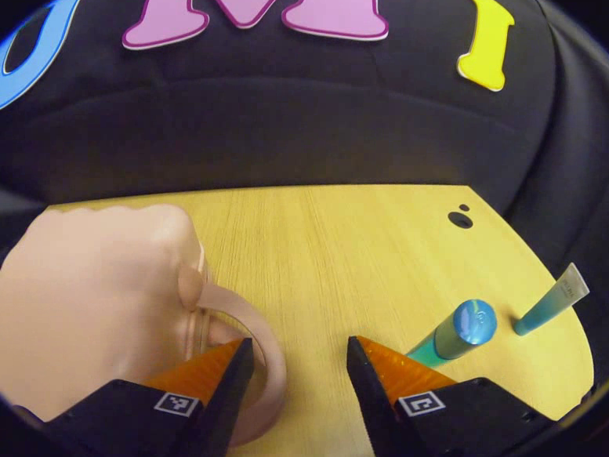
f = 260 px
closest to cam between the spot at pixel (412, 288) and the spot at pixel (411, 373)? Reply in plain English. That would be the spot at pixel (411, 373).
